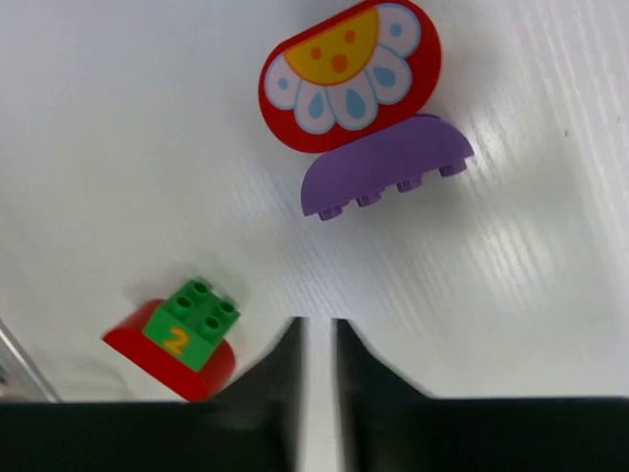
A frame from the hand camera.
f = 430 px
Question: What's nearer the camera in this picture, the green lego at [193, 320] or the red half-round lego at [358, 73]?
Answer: Should be the red half-round lego.

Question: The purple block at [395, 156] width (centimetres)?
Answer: Something like 2 cm.

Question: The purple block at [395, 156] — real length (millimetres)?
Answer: That's around 58 mm.

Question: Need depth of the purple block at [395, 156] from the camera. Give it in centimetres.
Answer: Its depth is about 15 cm.

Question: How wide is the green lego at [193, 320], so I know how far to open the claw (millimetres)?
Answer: 31 mm wide.

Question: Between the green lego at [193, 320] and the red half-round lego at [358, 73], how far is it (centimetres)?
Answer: approx 13 cm

